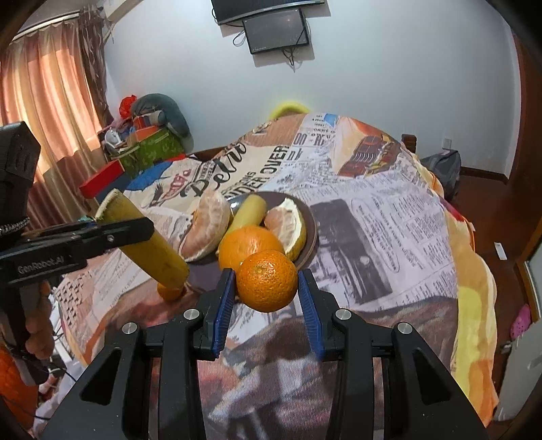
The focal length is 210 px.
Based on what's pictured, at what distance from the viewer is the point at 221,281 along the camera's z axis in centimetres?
10.3

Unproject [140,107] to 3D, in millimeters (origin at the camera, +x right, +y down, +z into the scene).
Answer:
(-1054, -996, 1340)

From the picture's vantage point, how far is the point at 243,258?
0.608ft

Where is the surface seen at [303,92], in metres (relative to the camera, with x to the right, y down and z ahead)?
(0.261, -0.910, 1.219)

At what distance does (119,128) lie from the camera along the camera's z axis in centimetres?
142.4

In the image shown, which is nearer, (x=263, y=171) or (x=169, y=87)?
(x=263, y=171)

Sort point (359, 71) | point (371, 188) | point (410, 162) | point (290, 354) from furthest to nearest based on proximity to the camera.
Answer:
point (359, 71)
point (410, 162)
point (371, 188)
point (290, 354)

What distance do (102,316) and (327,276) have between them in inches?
12.23

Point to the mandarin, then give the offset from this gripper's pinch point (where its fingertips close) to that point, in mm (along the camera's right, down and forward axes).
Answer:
[267, 281], offset (0, -7, -23)

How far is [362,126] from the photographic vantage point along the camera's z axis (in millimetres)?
552

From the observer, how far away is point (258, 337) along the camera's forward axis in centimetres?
17.8

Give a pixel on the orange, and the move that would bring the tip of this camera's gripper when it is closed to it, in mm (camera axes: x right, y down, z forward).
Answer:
(249,245), offset (-15, -18, 61)

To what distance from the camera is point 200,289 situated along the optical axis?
227 mm

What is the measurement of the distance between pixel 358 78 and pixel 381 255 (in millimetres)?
1374

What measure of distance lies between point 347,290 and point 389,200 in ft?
0.578

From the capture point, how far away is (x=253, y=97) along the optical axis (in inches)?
52.19

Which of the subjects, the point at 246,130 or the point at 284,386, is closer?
the point at 284,386

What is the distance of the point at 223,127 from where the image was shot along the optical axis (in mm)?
1538

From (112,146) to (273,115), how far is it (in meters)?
1.410
